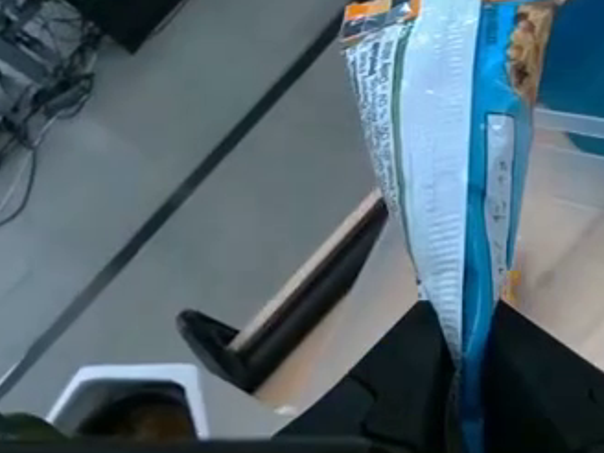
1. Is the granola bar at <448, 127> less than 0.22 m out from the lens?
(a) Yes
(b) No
a
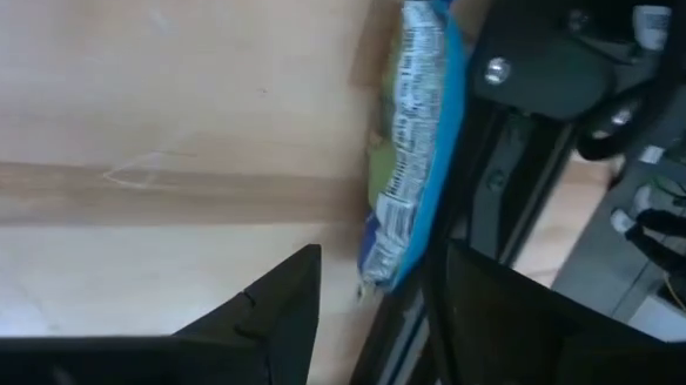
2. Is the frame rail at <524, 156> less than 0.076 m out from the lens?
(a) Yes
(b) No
b
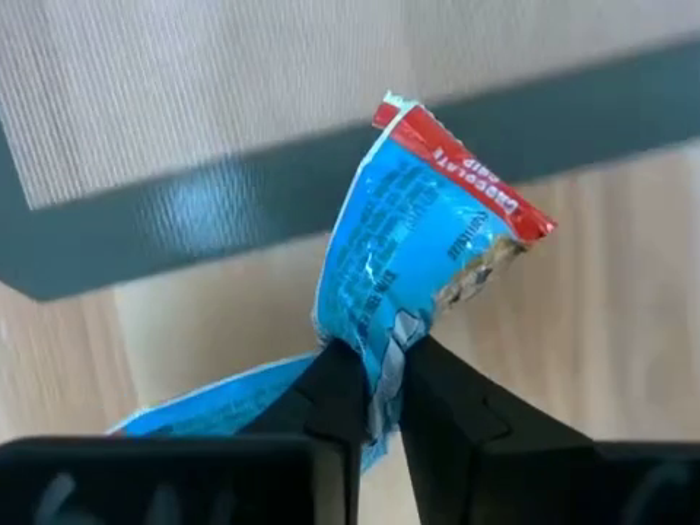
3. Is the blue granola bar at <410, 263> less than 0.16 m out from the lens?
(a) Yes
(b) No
a
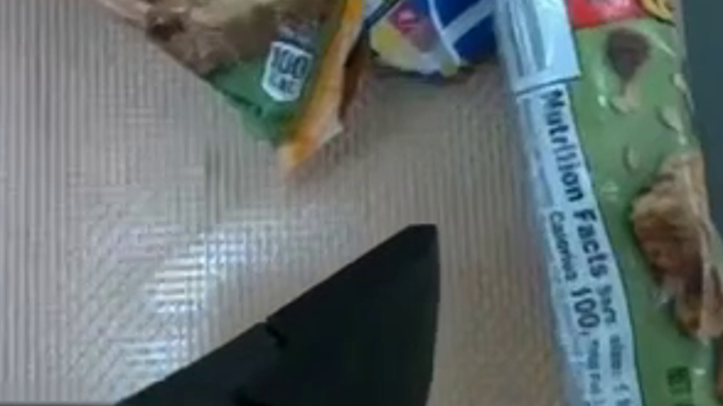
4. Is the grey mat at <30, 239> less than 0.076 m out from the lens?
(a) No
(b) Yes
a
